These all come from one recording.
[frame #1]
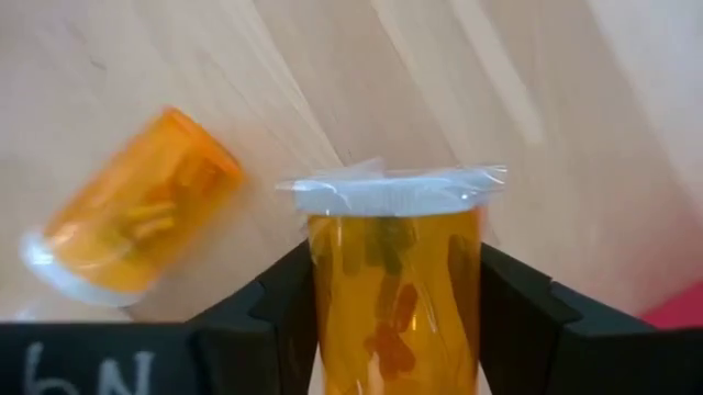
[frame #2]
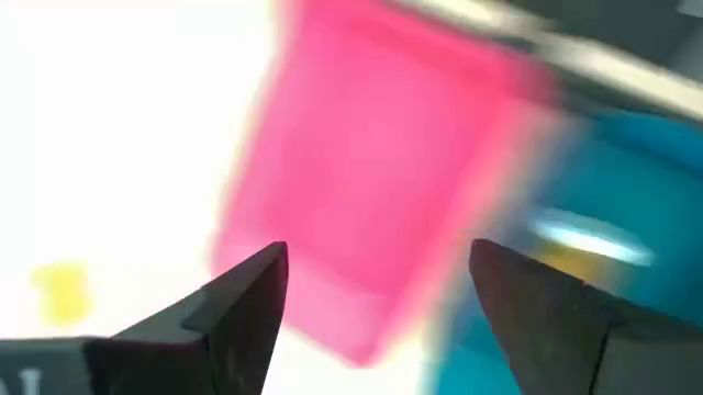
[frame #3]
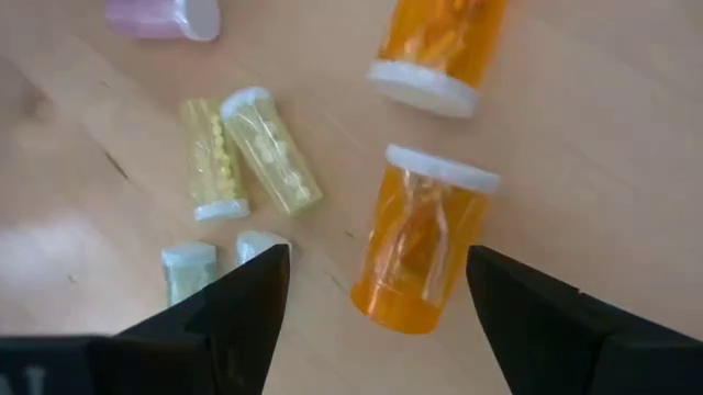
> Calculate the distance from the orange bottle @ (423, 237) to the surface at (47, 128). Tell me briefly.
Looks like 27.2 centimeters.
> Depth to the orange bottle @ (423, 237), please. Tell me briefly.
12.9 centimeters, roughly.
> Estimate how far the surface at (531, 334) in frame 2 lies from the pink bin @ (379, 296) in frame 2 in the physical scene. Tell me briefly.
My estimate is 18.9 centimeters.
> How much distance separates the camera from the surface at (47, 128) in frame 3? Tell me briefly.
About 24.5 centimeters from the camera.
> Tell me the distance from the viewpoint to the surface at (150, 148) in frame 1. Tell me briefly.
Its depth is about 13.3 centimeters.
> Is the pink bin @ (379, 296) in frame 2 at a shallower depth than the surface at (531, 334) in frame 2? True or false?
false
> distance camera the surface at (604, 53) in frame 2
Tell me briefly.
About 19.1 centimeters.
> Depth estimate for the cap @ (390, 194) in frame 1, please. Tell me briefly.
It's 7.4 centimeters away.
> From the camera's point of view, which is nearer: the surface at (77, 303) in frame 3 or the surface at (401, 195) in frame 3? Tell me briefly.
The surface at (401, 195) in frame 3, I think.
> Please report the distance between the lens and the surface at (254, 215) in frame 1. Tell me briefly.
16.0 centimeters from the camera.
